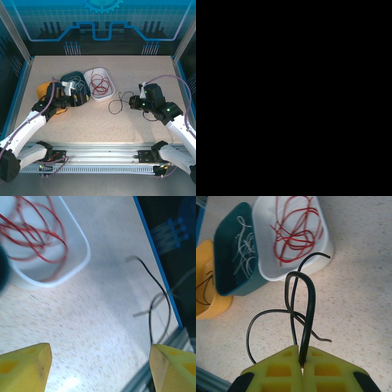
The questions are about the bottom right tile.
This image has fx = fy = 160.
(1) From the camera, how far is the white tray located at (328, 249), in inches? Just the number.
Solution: 11.4
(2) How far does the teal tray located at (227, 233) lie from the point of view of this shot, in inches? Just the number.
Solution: 19.9
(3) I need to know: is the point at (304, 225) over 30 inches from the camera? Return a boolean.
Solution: false
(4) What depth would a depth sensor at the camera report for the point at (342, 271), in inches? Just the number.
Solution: 12.3
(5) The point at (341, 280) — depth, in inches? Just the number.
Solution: 12.2
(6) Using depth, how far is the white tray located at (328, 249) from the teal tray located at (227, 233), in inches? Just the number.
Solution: 14.4
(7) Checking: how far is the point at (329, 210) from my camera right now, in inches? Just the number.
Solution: 14.1
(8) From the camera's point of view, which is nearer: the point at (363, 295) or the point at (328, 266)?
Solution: point at (363, 295)
